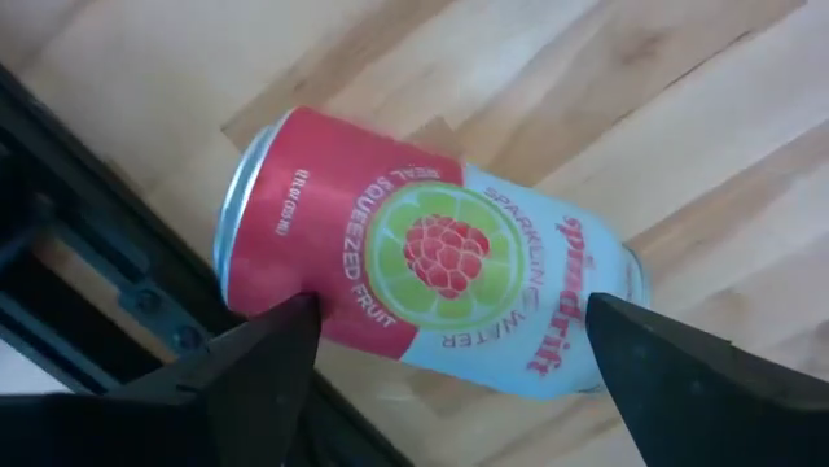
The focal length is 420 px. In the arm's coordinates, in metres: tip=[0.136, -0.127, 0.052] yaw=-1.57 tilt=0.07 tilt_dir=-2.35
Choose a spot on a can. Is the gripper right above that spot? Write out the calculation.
Can: at (454, 263)
Where the gripper would land: (456, 310)
Gap right in the picture ~ -0.001 m
Gap up in the picture ~ 0.013 m
Picture right, in the arm's axes = (cos(yaw), sin(yaw)) = (cos(-1.57), sin(-1.57)) = (0.001, -1.000)
Picture up, in the arm's axes = (-sin(yaw), cos(yaw)) = (1.000, 0.001)
Move = gap right * picture right + gap up * picture up = -0.001 * (0.001, -1.000) + 0.013 * (1.000, 0.001) = (0.013, 0.001) m
Goal = tip + move = (0.136, -0.127) + (0.013, 0.001) = (0.149, -0.126) m
Length of the move = sqrt(0.013**2 + 0.001**2) = 0.013 m
Lined up (within 0.02 m)? 0.013 < 0.02, so yes
